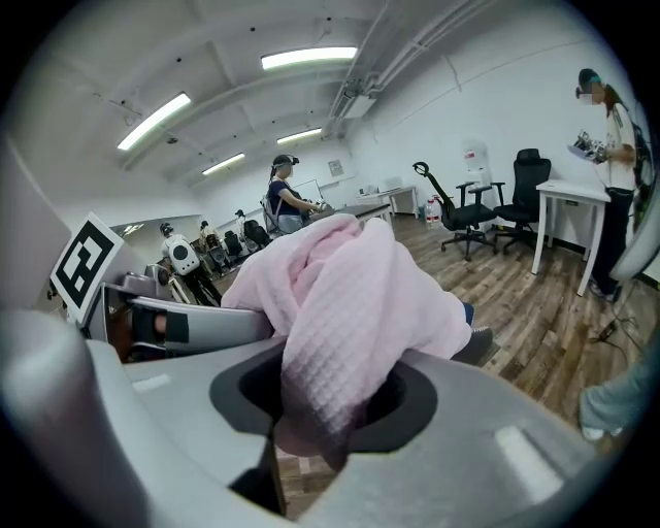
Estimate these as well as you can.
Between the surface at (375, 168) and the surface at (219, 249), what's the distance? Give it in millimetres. Around 4837 mm, point to point.
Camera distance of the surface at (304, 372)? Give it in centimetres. 6.9 cm from the camera.
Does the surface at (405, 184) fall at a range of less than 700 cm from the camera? yes
